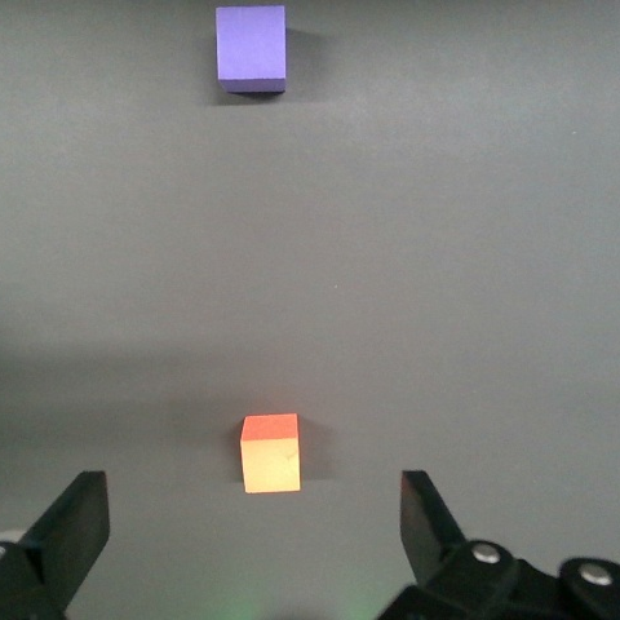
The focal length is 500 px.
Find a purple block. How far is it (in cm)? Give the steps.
Location: (249, 31)
Edge pixels: (218, 50), (285, 48)
Size in pixels = sqrt((285 - 218)**2 + (50 - 48)**2) = 67 px
Real size ~ 6.0 cm
Depth = focal length * real size / size in pixels = 500 * 6.0 / 67 = 44.8 cm
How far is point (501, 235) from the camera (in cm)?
53.3
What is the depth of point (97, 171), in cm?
52.9
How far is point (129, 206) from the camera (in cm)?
53.7
